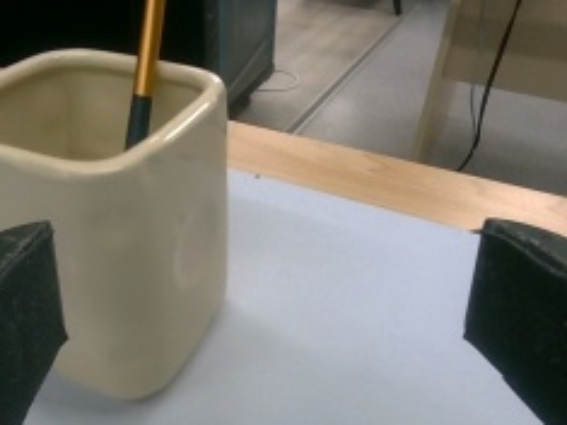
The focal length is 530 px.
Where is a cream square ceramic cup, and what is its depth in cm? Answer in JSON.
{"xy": [162, 199], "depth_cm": 15.8}
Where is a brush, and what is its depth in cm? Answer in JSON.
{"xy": [153, 39], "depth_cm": 19.1}
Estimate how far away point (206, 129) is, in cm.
17.0
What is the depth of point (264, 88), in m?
2.220
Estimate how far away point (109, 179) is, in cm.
14.0
